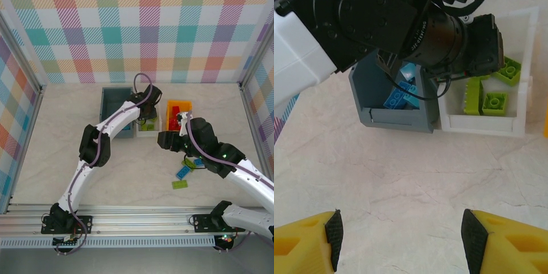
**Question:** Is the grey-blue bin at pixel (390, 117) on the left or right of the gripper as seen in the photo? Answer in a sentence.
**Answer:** I'd say left.

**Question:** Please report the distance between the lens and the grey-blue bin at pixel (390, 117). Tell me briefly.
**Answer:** Around 40.2 cm.

